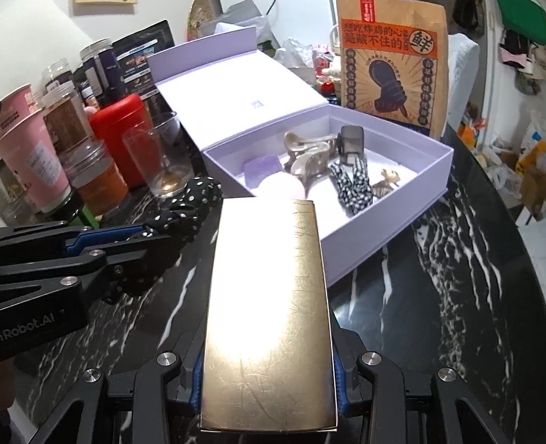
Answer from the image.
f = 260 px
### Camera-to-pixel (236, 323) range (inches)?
About 3.3 inches

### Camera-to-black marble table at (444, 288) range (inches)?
About 7.3 inches

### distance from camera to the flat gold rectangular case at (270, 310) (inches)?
About 3.5 inches

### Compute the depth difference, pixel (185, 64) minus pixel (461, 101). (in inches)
About -2.4 inches

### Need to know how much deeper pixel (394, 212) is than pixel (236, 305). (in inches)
About 5.0 inches

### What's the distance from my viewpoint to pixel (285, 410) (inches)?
About 2.6 inches

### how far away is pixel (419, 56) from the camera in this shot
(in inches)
About 9.8 inches

